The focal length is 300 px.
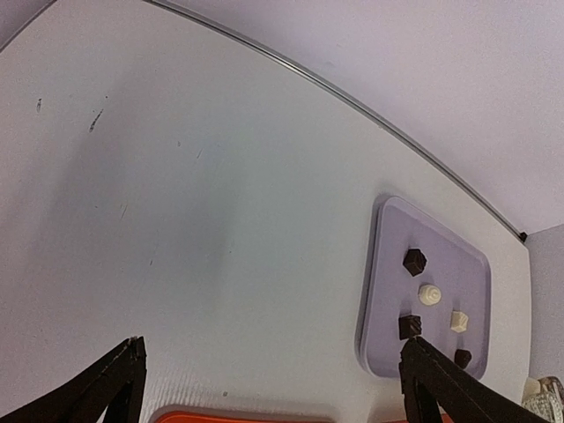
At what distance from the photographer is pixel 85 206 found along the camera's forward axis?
0.207 m

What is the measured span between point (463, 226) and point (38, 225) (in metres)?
0.572

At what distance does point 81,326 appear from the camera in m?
0.178

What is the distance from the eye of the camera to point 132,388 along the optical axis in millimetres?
81

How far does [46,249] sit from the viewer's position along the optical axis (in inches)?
7.16

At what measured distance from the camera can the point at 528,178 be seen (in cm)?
46.7

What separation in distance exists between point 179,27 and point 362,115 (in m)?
0.272

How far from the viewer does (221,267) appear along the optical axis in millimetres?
244

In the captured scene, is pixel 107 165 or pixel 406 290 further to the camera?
pixel 406 290

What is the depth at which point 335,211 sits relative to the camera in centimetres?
31.9

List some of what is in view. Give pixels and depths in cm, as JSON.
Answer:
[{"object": "chocolate", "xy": [429, 295], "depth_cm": 33.5}]

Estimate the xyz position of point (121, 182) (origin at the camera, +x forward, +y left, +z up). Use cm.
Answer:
(22.7, 12.6, 1.9)

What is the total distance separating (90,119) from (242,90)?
6.50 inches

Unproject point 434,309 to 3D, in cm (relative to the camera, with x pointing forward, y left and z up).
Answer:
(34.7, -21.6, -13.9)

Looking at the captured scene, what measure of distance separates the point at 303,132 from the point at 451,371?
0.986 feet

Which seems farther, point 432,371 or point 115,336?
point 115,336

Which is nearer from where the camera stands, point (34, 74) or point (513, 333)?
point (34, 74)

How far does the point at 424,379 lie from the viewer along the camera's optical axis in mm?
75
